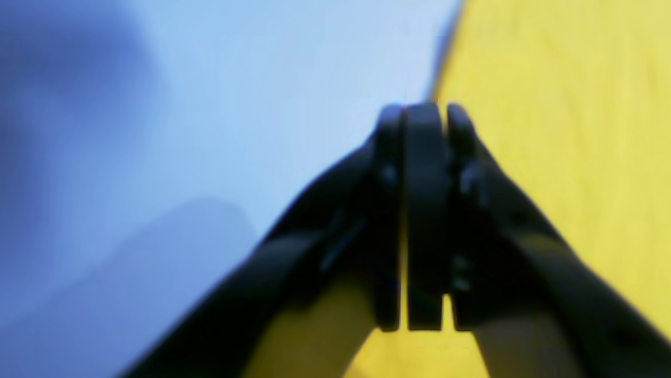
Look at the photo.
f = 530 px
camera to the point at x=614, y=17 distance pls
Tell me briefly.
Maybe 0.226 m.
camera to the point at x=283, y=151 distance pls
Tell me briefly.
Maybe 0.194 m.
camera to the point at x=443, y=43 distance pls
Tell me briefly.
Maybe 0.212 m.
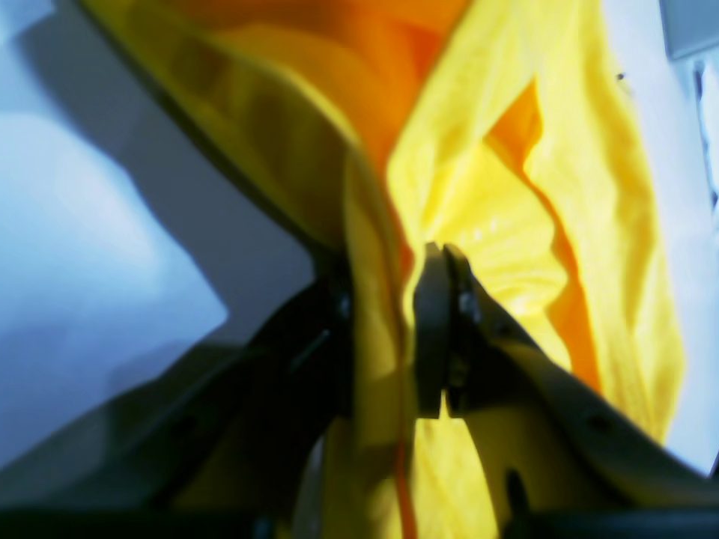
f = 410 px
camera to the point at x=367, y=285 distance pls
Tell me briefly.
Maybe 0.089 m.
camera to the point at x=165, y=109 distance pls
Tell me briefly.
Maybe 0.096 m.
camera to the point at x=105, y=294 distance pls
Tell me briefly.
Maybe 0.089 m.
